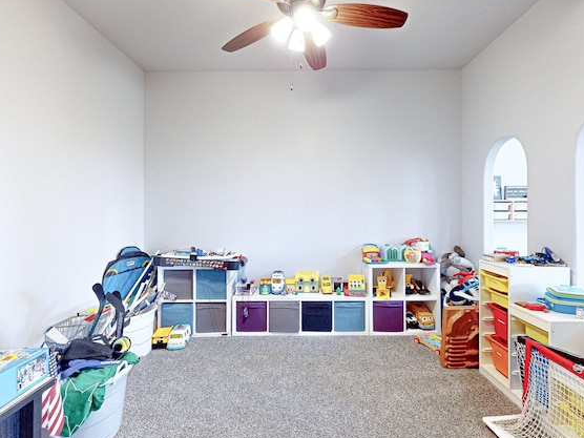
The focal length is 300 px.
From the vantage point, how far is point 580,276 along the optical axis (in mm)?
1874

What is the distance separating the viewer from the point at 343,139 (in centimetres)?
328

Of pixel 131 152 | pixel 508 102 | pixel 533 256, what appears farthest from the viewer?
pixel 131 152

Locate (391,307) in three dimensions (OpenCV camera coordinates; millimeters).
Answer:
(983, 867, 2964)

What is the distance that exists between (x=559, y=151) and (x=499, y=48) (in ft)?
3.94

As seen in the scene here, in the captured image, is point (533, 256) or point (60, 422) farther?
point (533, 256)

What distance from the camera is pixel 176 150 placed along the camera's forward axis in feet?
11.0

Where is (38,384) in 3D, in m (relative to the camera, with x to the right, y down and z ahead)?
(-0.94, 0.61, 1.17)

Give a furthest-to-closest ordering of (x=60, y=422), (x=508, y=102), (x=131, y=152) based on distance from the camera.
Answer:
(x=131, y=152), (x=508, y=102), (x=60, y=422)

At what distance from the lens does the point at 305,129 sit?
10.8ft

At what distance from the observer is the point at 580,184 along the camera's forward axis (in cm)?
185

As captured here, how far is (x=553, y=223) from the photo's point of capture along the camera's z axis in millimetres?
2055

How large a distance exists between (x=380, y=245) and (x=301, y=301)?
1.08 meters

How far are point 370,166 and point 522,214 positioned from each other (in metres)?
2.11

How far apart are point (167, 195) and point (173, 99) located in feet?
3.51

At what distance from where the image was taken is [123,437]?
5.56 ft

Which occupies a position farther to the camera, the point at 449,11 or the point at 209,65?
the point at 209,65

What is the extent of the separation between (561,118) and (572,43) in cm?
46

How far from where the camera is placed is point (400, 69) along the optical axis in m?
3.21

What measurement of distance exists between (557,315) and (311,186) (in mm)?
2279

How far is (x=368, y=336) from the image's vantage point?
295 cm

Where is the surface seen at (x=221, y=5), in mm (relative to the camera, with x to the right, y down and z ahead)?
(-520, -1572, 2171)
